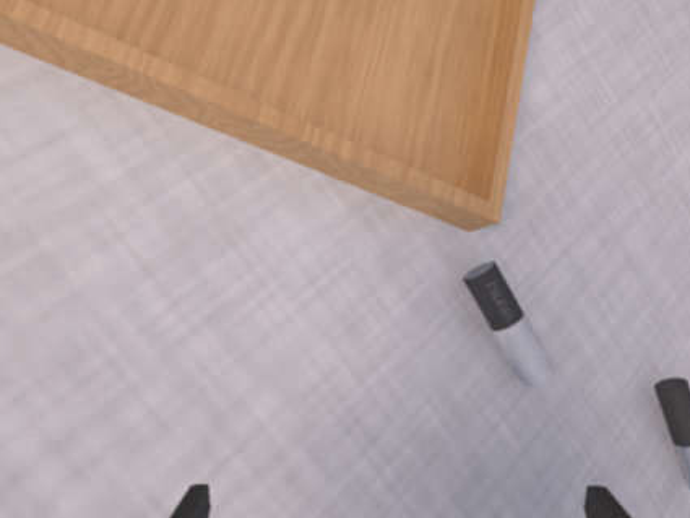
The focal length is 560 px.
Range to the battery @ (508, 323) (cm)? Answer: 21.3
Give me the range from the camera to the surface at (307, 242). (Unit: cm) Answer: 19.7
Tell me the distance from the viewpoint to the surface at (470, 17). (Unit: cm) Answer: 23.9
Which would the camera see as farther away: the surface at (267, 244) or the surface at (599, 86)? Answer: surface at (599, 86)
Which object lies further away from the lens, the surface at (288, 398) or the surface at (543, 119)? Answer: surface at (543, 119)
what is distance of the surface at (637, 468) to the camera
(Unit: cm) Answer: 24.9
